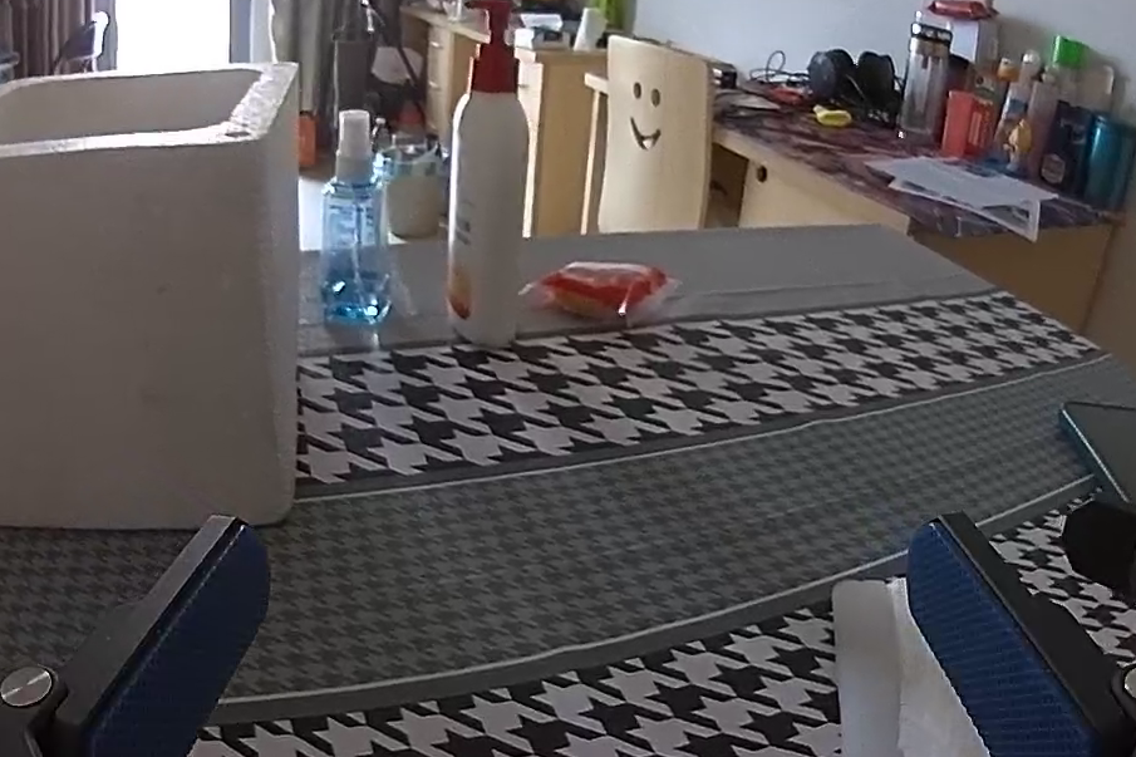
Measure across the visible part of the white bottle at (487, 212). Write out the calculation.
Real size ≈ 19.5 cm
Endpoints: (481, 344), (497, 0)
Size in pixels = √((497 - 481)² + (344 - 0)²) = 344 px
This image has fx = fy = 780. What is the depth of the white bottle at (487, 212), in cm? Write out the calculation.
Distance = focal length · real size / size in pixels = 780 · 19.5 / 344 = 44.2 cm
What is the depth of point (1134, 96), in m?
1.022
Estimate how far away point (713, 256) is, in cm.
62.8
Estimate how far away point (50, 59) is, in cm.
285.6
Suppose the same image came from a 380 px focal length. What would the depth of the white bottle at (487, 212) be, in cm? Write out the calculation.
Distance = focal length · real size / size in pixels = 380 · 19.5 / 344 = 21.5 cm
